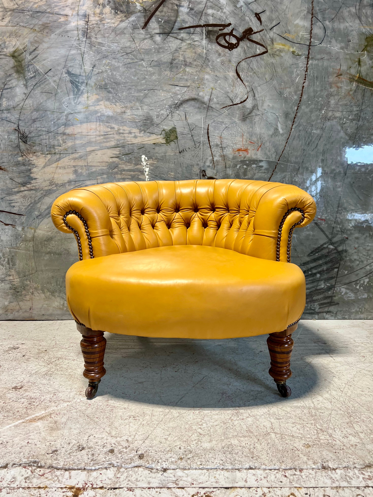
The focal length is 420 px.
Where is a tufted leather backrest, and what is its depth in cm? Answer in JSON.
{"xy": [183, 213], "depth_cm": 145.3}
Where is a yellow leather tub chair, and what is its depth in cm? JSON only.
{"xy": [184, 263], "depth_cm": 110.0}
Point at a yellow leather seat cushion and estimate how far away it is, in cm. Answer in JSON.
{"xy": [185, 292], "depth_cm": 100.9}
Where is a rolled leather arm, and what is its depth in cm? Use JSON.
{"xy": [279, 220], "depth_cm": 116.3}
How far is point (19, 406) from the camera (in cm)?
109.1
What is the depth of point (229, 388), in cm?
116.6
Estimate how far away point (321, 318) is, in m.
1.695
